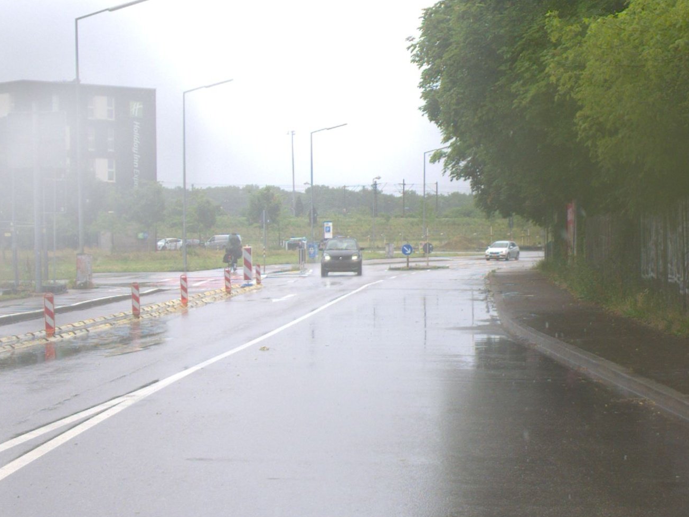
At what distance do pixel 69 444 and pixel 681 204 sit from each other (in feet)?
57.9

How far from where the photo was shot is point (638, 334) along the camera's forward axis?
2553cm

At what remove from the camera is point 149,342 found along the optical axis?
35.8 m

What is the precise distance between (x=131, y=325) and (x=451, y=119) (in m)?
9.40

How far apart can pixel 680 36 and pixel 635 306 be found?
17761mm

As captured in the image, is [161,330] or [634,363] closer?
[634,363]

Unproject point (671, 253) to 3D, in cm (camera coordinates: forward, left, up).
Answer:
(3303, -597, 10)

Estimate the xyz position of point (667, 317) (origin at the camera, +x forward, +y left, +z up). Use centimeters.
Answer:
(2791, -499, -90)

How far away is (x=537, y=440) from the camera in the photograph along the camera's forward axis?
2698 inches

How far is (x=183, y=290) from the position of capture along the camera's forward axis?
138 feet

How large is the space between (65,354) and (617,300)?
12.0 metres

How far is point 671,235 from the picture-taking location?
3267cm

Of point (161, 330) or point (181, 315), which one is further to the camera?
point (181, 315)

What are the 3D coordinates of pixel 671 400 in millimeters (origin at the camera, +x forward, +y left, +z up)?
(17295, -3127, -1347)

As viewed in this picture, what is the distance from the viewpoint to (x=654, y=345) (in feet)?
75.3

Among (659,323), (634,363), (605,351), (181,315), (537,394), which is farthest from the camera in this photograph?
(537,394)

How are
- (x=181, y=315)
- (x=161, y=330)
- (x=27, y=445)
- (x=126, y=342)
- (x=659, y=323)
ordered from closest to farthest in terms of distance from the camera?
(x=27, y=445)
(x=659, y=323)
(x=126, y=342)
(x=161, y=330)
(x=181, y=315)

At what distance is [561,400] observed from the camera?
68637mm

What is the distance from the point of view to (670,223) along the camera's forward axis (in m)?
32.9

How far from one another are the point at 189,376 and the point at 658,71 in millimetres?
6409

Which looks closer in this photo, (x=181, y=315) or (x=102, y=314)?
(x=102, y=314)

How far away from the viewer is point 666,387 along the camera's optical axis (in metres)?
17.8

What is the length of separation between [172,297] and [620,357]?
22461 mm
